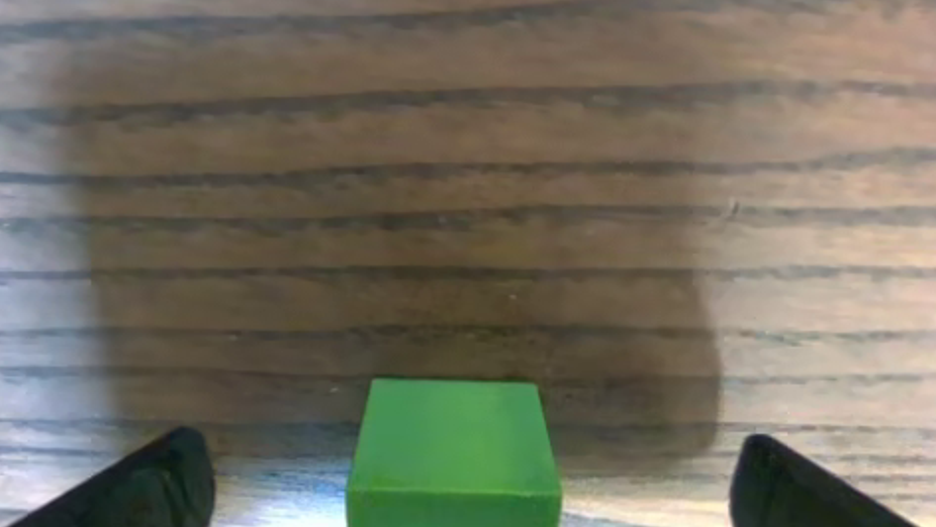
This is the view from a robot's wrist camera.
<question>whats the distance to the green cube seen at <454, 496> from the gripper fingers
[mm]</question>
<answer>about 20 mm</answer>
